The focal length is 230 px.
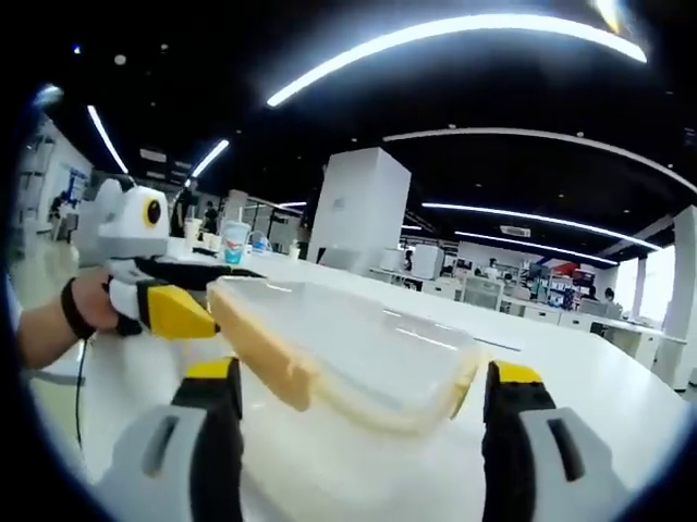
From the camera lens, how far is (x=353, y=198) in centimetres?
339.7

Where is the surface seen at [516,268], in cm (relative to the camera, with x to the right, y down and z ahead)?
(395.4, 8.2, 484.6)

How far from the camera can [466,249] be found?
5493mm

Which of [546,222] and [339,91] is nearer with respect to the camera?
[339,91]

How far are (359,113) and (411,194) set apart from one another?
2510 millimetres

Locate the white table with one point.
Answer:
(588, 381)

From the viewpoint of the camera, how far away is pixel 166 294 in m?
0.093

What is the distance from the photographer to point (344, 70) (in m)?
1.885

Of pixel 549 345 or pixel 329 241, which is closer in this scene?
pixel 549 345

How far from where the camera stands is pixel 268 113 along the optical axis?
278.9 cm

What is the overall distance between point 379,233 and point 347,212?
0.576 metres

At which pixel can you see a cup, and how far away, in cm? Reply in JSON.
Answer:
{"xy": [233, 241], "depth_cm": 77.5}

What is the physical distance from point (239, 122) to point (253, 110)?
0.510 meters

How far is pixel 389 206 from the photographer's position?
360.7cm

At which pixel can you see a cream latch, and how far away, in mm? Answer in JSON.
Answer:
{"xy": [261, 364], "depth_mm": 93}

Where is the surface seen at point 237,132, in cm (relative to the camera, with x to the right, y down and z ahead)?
(-225.7, -245.0, 326.3)

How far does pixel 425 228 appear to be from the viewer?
5.159 m

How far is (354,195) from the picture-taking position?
3.394 metres

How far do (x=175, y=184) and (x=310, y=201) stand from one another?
4.060 m

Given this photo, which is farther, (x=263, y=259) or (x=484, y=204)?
(x=484, y=204)
